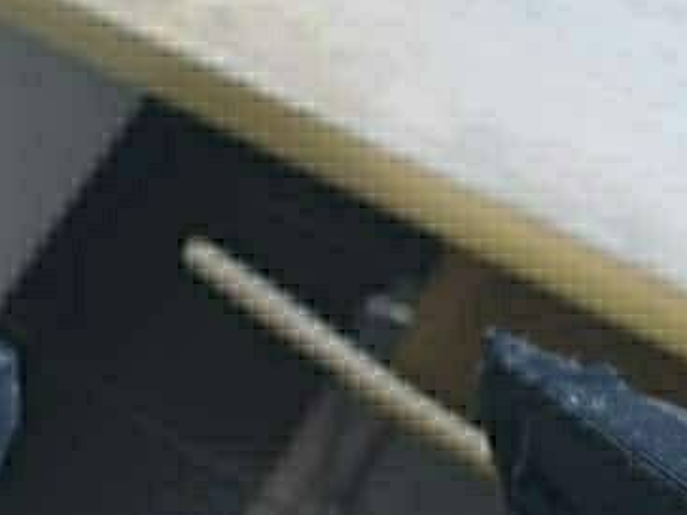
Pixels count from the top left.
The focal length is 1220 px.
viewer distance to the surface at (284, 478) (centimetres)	120.4
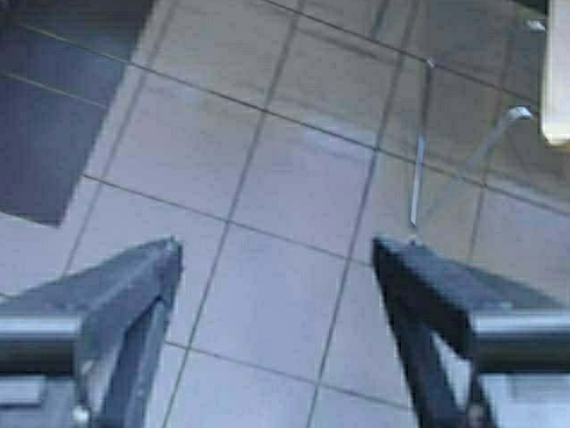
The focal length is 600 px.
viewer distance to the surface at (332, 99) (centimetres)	138.1
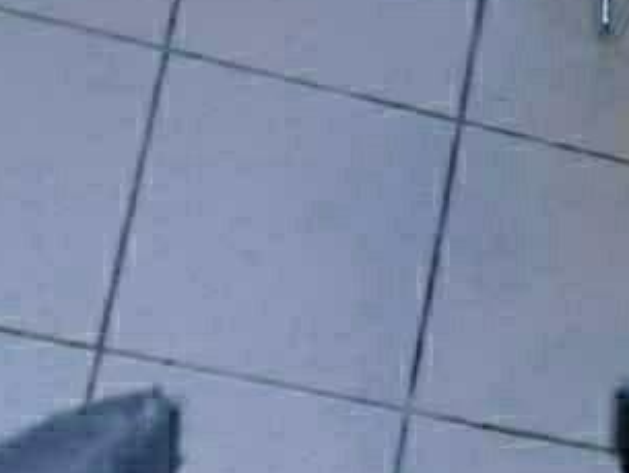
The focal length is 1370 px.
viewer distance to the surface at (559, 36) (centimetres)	131.8
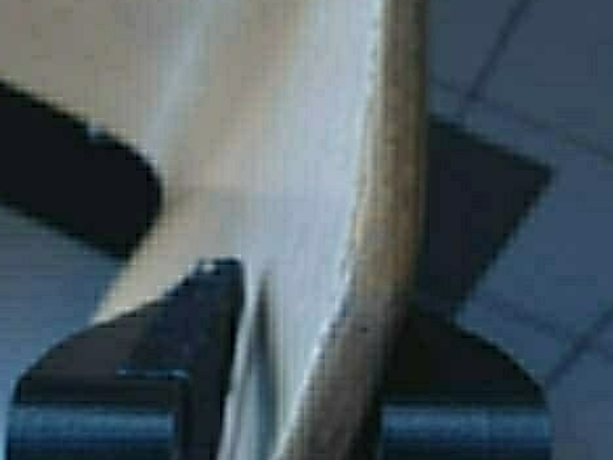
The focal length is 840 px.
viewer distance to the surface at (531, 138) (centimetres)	93.8
